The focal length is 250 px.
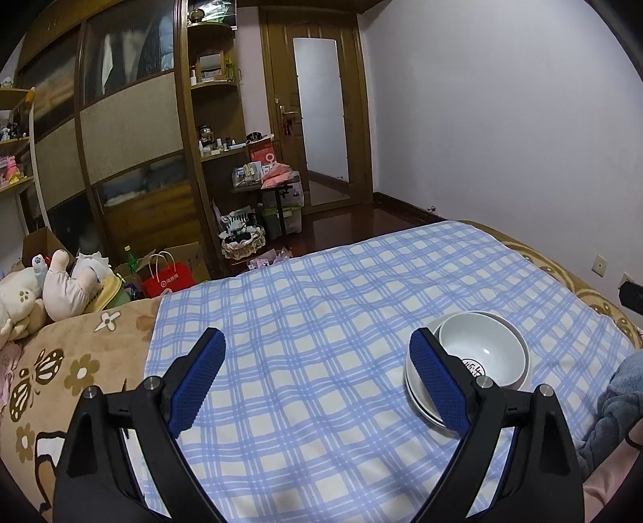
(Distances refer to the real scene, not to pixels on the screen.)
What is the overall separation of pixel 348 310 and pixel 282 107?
6.188ft

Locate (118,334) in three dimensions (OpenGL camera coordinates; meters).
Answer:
(-0.445, -0.162, -0.404)

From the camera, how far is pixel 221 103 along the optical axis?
49.30 inches

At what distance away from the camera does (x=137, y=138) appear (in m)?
0.963

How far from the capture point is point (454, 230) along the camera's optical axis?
63.7 cm

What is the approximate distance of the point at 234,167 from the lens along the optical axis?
4.804 ft

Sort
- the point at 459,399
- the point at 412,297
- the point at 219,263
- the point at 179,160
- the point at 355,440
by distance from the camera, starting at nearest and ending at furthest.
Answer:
the point at 459,399
the point at 355,440
the point at 412,297
the point at 179,160
the point at 219,263

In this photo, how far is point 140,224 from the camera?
1.224m

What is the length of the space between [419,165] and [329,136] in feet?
2.737

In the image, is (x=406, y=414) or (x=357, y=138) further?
(x=357, y=138)

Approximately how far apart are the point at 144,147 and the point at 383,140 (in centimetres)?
191.3

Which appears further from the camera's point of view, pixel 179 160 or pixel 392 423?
pixel 179 160

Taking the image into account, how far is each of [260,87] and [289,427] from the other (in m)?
2.092

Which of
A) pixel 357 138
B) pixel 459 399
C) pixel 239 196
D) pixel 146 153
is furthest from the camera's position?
pixel 357 138

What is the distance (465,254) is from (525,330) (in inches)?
10.38

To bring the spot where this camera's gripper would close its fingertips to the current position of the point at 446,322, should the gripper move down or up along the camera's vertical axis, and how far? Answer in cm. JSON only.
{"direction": "down", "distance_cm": 3.5}

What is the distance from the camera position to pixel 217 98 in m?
1.218

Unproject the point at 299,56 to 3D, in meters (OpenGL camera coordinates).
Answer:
(-0.159, 1.752, -1.573)

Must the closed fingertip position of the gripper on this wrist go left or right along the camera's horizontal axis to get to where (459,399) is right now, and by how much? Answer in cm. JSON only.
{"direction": "right", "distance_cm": 4.7}

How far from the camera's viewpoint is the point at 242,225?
4.545 ft

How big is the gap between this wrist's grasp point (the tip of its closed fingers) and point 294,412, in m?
0.209

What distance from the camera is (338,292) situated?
0.481 metres

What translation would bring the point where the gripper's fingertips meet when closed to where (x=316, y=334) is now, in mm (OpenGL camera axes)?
(-3, -82, -258)

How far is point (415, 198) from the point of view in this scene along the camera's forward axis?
6.234ft

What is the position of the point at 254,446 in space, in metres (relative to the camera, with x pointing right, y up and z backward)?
(-0.076, -0.222, -0.231)

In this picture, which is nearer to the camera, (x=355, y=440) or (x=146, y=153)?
(x=355, y=440)

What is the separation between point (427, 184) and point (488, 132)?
2.331ft
